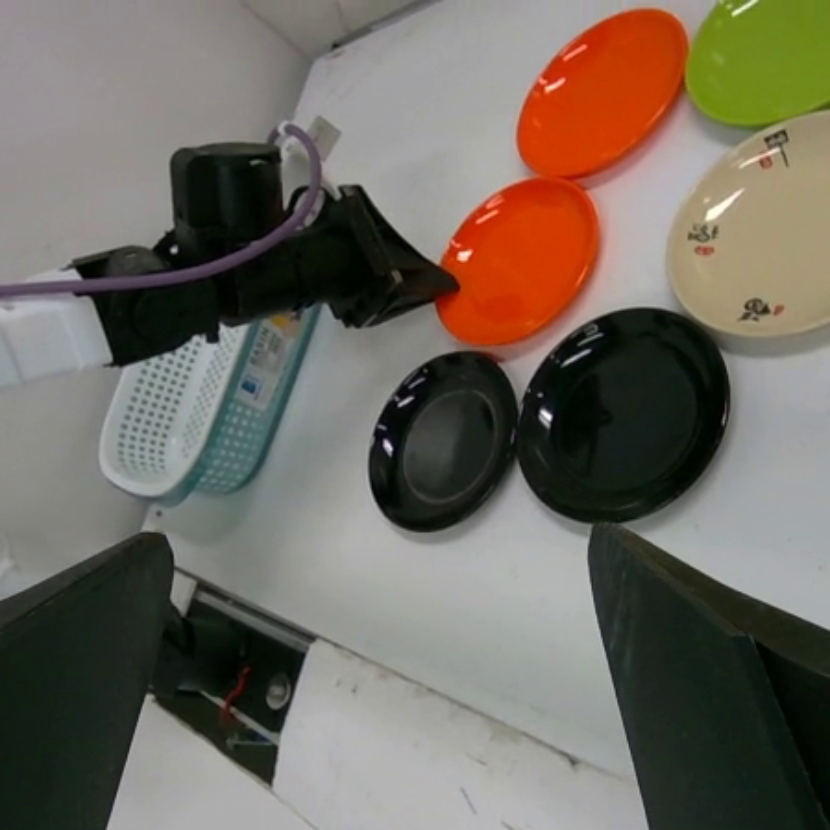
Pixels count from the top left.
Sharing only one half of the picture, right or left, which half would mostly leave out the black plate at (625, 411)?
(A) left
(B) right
A
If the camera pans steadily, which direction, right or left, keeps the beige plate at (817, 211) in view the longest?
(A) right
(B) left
A
